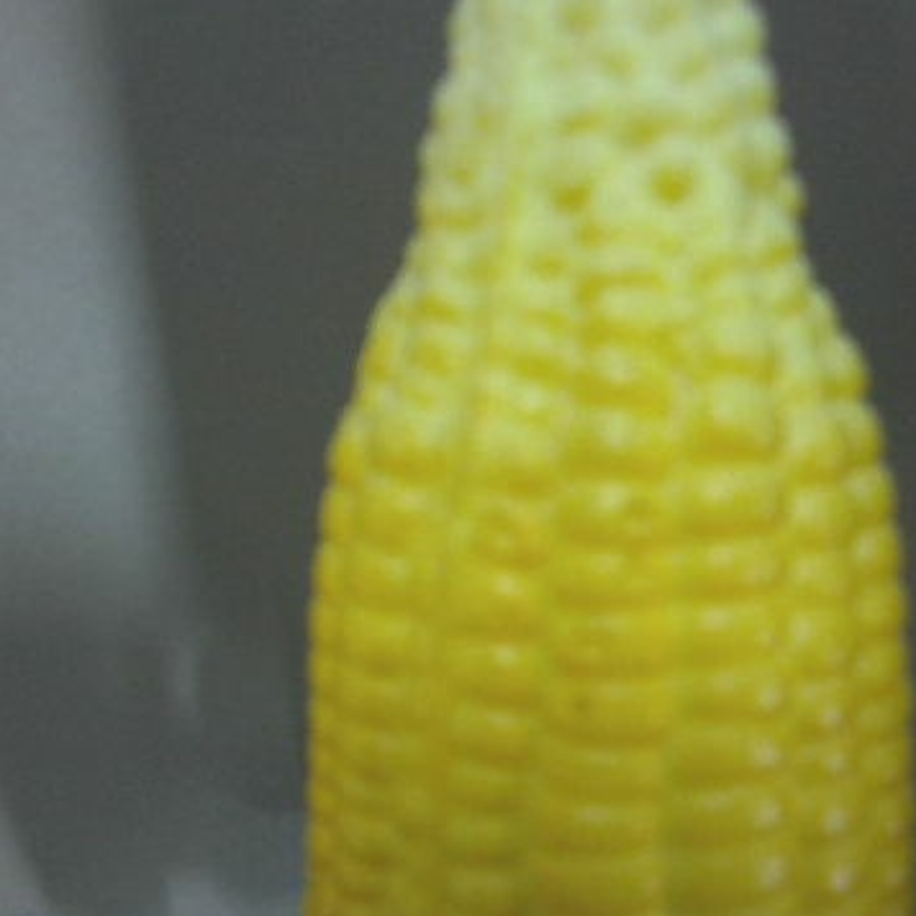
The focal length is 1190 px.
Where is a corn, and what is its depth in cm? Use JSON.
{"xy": [614, 765], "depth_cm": 9.8}
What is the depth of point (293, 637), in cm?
14.4
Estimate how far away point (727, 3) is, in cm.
10.5
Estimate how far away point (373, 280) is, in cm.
13.1
